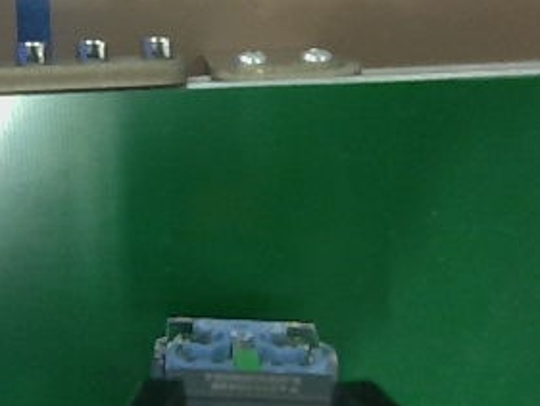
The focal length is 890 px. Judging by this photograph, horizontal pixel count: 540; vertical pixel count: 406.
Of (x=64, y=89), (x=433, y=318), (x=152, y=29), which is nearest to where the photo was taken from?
(x=64, y=89)

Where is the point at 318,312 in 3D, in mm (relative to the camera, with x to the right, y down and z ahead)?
(11, 25, 209)

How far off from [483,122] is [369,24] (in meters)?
0.073

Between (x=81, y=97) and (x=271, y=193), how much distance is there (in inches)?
1.87

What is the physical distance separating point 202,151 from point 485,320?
7.5 cm

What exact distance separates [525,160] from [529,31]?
0.256 feet

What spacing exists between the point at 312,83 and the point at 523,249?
61 mm

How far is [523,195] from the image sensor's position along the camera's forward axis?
20.7 centimetres

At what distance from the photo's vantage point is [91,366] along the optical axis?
0.206 meters

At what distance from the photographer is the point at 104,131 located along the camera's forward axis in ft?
0.638

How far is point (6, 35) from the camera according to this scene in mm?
255

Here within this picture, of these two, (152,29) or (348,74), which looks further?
(152,29)

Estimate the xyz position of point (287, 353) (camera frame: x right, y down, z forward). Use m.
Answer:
(0.003, 0.027, 0.169)

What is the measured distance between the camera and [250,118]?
0.197 meters

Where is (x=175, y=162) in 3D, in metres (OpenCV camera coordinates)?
(-0.021, -0.009, 0.198)

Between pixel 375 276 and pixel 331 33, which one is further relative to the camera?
pixel 331 33

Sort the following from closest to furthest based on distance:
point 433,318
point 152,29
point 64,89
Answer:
point 64,89 → point 433,318 → point 152,29

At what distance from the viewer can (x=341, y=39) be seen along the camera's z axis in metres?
0.264

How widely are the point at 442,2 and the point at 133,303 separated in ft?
0.428

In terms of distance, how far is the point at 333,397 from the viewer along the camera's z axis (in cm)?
15.4

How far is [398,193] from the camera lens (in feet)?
0.670

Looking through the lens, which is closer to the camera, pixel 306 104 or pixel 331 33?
pixel 306 104

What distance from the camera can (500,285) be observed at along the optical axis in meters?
0.211
